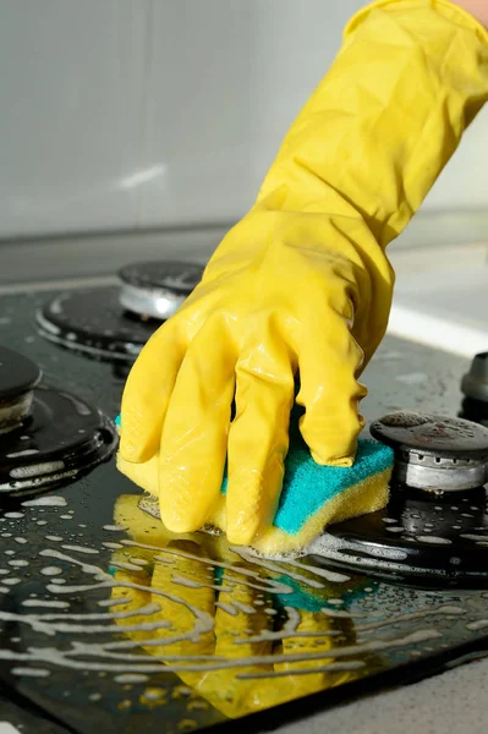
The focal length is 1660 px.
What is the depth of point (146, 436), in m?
0.710
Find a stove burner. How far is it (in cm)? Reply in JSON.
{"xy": [118, 311], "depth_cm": 104.2}
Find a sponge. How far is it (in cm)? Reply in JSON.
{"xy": [303, 492], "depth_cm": 69.6}
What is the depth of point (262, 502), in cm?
68.1
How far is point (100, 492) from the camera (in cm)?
74.8
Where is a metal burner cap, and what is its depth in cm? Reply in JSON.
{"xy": [158, 286], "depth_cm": 100.7}
